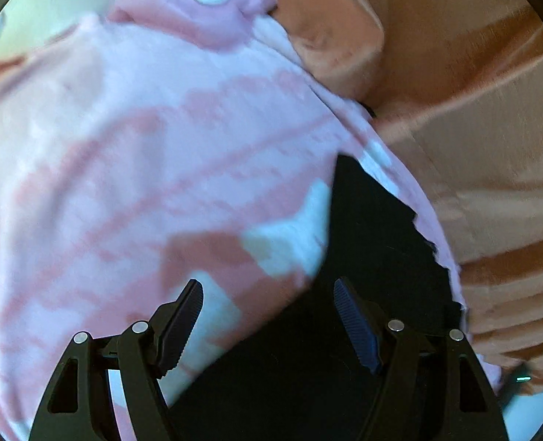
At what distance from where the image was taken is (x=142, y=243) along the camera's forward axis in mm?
138

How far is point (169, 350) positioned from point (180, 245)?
0.093 meters

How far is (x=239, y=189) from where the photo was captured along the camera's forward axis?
0.187 meters

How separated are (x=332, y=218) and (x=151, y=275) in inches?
6.90

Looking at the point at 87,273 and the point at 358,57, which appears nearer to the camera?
the point at 87,273

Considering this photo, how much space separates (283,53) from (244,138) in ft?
0.484

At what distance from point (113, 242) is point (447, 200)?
0.396 m

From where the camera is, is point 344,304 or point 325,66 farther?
point 325,66

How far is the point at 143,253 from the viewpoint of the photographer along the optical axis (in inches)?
5.34

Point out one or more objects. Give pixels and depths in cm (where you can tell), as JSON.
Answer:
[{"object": "pink-and-white patterned garment", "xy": [138, 158], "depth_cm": 15.3}, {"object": "black garment", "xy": [371, 232], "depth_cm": 24.2}, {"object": "orange striped fabric", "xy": [489, 128]}]

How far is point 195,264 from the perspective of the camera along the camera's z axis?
0.151 metres

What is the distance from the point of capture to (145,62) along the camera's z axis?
183 millimetres

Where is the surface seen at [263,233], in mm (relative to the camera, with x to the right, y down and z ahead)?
(-7, 11, 186)

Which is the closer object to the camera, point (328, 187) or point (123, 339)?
point (123, 339)

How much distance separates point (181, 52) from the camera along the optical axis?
0.661 ft

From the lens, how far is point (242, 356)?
0.144 meters

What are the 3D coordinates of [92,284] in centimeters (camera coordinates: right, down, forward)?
(-11.7, 4.2, 11.1)

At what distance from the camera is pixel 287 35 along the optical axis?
22.7 cm
